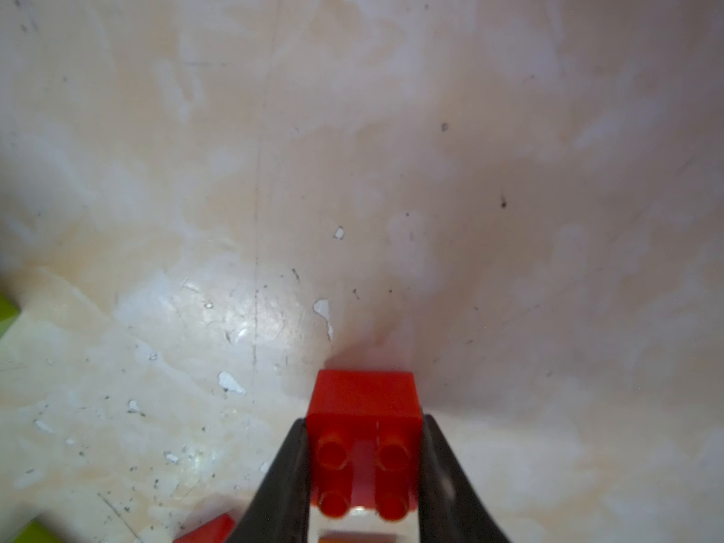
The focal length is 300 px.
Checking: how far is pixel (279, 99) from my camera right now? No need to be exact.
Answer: 3 in
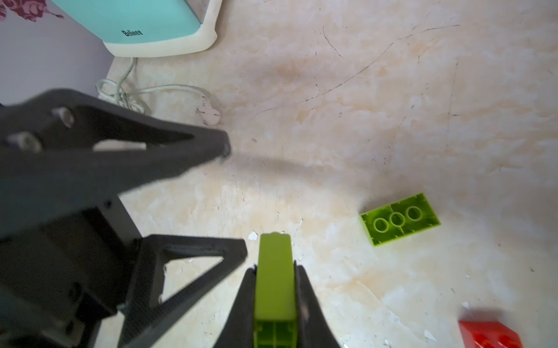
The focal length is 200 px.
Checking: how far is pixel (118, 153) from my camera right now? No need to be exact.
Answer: 3 in
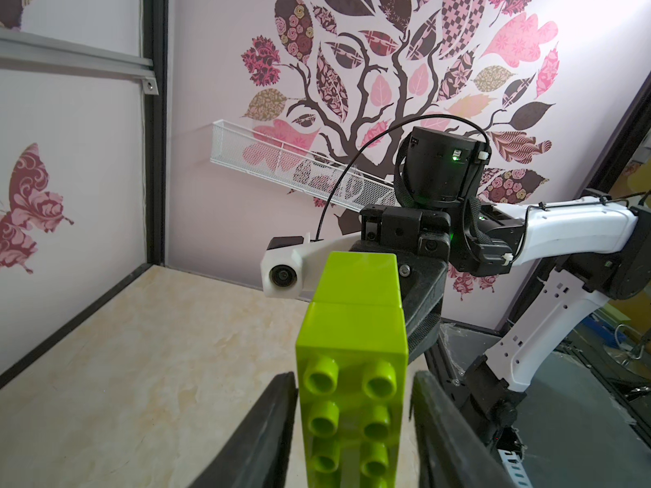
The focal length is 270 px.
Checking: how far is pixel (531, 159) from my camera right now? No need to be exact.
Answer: 25 in
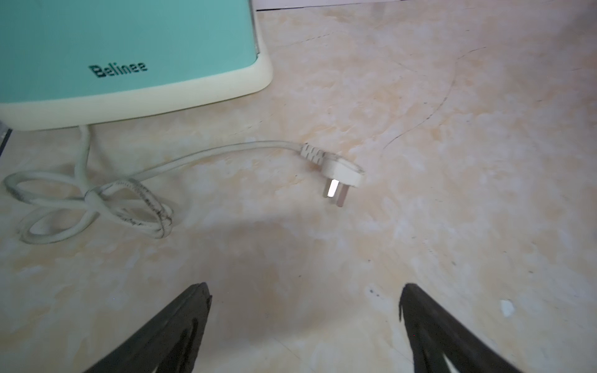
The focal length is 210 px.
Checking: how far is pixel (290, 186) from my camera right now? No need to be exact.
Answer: 8 in
